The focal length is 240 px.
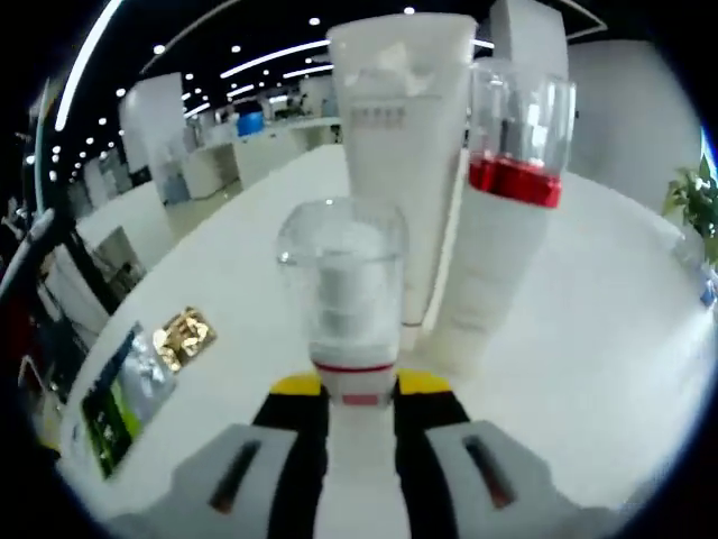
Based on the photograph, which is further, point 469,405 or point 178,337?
point 178,337

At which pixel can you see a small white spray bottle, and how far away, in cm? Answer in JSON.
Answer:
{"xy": [342, 298], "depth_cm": 5.5}

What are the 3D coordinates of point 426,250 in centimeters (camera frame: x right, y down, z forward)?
(2.8, -0.7, 9.8)

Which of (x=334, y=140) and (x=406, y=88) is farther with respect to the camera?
(x=334, y=140)

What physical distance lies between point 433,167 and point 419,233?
2.8cm

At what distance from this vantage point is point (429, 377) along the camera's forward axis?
96mm

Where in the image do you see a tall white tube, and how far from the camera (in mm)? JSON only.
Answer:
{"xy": [394, 145], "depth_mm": 74}

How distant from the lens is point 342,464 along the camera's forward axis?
0.320 ft

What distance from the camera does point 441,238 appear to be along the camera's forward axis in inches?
3.71

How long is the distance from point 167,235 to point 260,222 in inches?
67.73

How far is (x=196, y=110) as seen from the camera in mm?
3276

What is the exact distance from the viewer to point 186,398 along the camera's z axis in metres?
0.123

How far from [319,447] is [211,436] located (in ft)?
0.379

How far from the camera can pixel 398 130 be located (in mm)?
70

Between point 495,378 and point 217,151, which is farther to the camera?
point 217,151

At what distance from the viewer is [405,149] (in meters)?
0.073

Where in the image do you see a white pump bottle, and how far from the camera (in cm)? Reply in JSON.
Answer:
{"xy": [499, 236], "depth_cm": 7.2}

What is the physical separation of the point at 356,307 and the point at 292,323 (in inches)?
5.58

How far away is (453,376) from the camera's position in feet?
0.448

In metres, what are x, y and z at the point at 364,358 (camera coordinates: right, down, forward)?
(0.001, 0.027, 0.066)
